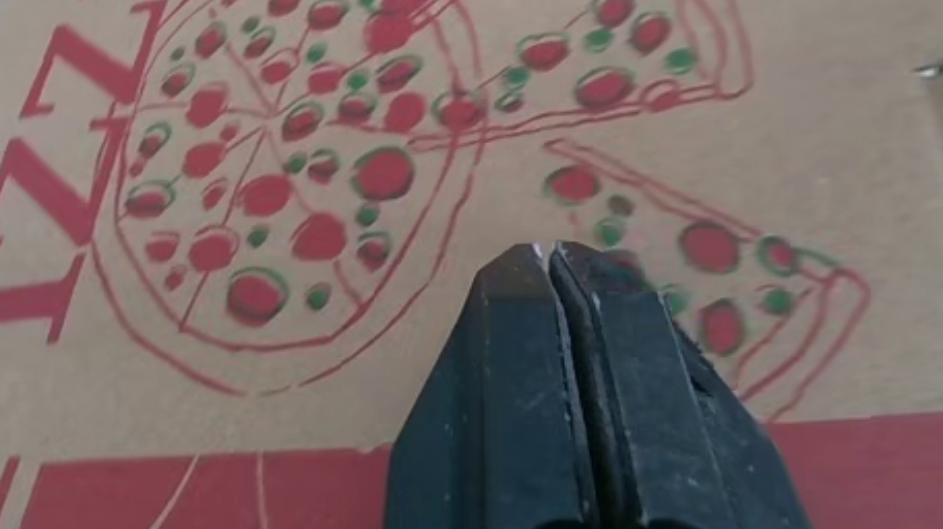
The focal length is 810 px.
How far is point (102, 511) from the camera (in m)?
0.114
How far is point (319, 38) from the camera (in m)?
0.150
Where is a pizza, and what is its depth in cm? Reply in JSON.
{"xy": [770, 306], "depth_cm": 9.7}
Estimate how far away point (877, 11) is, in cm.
11.2
